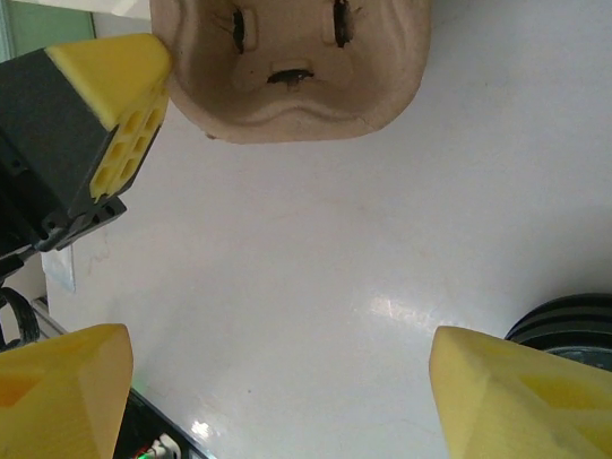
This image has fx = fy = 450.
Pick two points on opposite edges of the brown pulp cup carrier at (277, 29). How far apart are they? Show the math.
Actual size ≈ 10.1 cm
Edges: (154, 29), (429, 29)
Apparent size = 429 - 154 = 275 px
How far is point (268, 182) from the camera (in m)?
0.320
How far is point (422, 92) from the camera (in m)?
0.234
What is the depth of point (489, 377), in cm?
7.0
